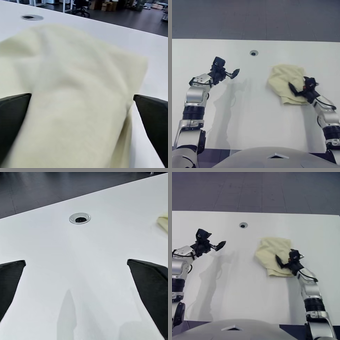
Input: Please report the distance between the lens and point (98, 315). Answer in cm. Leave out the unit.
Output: 13.9
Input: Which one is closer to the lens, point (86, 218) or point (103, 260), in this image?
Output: point (103, 260)
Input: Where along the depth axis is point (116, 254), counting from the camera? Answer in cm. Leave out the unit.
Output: 21.8
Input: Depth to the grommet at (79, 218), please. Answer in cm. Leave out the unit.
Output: 33.8
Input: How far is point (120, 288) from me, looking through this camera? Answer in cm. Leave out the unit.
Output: 16.3
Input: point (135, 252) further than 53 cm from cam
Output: No.
